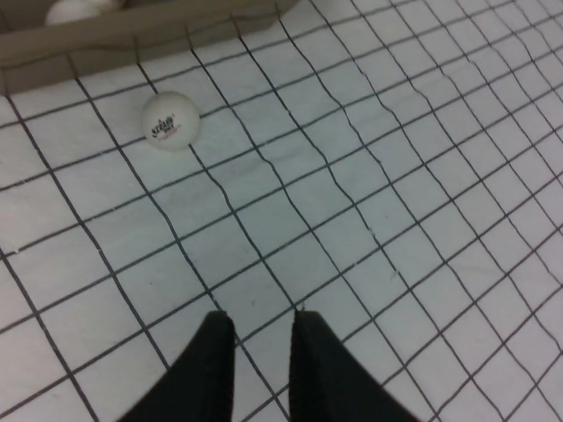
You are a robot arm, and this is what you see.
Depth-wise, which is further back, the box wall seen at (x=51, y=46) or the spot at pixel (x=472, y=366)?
The spot at pixel (x=472, y=366).

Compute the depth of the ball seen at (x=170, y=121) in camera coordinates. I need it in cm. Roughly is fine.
35cm.

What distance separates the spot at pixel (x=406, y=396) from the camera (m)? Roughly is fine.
0.37m.

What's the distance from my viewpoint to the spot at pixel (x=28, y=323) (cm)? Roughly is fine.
28cm.

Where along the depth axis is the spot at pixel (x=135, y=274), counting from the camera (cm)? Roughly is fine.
32cm.

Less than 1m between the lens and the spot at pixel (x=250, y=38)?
Yes.

